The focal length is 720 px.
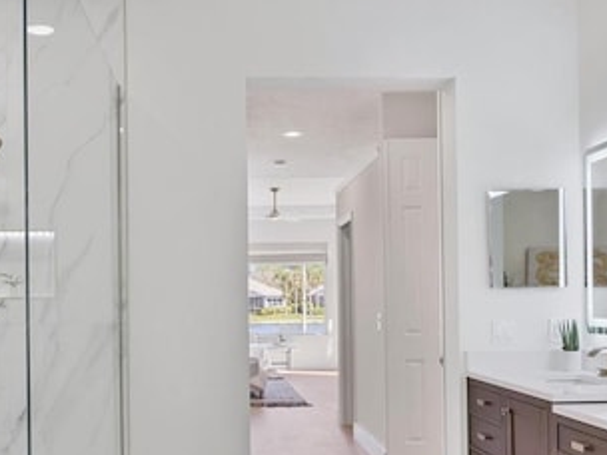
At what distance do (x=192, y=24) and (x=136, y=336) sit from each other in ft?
5.02

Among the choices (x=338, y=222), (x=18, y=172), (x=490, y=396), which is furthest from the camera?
(x=338, y=222)

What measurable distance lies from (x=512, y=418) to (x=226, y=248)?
4.89ft

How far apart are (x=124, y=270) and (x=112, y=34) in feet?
3.67

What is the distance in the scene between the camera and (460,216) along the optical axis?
3627 mm

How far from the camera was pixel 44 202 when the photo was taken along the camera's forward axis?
204cm

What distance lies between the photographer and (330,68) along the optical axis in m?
3.63

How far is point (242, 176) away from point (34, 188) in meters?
1.66

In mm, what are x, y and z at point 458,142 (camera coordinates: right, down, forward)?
(743, -404, 3665)

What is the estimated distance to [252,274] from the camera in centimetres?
1269

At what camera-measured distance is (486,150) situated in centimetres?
369

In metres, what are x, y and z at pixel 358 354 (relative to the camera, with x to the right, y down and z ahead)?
(0.48, 1.14, 6.44)

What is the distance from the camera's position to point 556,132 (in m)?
3.73

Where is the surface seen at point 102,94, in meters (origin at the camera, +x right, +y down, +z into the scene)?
(-0.84, -0.55, 3.00)

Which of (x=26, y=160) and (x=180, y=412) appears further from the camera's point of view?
(x=180, y=412)

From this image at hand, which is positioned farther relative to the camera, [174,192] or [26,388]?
[174,192]

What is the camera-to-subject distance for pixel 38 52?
202 cm

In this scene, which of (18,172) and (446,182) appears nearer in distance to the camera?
(18,172)

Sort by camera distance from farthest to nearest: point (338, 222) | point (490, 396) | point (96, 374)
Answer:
point (338, 222) > point (490, 396) > point (96, 374)

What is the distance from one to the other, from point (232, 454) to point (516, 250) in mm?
1687

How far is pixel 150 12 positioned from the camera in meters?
3.53

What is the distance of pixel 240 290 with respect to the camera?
11.4ft

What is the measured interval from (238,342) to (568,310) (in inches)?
63.7
